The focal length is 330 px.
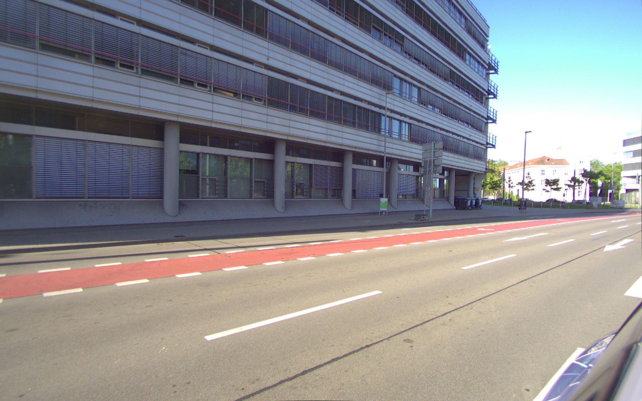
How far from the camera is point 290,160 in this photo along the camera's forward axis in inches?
775

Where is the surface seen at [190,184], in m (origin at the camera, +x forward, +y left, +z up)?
(15.56, 5.92, 0.56)

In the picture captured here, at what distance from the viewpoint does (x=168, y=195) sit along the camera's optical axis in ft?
46.3

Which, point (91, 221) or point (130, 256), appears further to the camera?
point (91, 221)

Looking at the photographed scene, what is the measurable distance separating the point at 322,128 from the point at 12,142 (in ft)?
45.5

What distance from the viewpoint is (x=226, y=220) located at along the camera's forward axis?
15.9 meters

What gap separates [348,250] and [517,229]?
37.7ft

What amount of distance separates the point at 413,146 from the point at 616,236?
52.1 ft

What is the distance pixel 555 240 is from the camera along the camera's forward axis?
1220cm

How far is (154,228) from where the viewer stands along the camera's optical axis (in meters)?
13.1

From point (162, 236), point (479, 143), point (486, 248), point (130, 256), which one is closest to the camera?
point (130, 256)

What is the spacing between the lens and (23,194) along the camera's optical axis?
37.9 ft

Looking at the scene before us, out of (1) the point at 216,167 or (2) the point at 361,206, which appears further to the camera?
(2) the point at 361,206

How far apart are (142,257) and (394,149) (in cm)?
2088

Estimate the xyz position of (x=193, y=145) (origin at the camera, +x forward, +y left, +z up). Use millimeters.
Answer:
(15409, 5715, 2293)

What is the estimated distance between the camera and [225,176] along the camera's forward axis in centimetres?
1688

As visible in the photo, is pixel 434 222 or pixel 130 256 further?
pixel 434 222

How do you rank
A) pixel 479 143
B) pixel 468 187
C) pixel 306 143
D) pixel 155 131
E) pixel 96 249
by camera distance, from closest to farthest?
pixel 96 249 → pixel 155 131 → pixel 306 143 → pixel 479 143 → pixel 468 187

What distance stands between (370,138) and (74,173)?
17.2 m

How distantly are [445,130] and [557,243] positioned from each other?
22.6m

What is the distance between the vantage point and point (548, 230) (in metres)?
16.0

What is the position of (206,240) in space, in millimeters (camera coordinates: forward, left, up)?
(11392, 3781, -1449)

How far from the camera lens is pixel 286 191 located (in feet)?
64.8
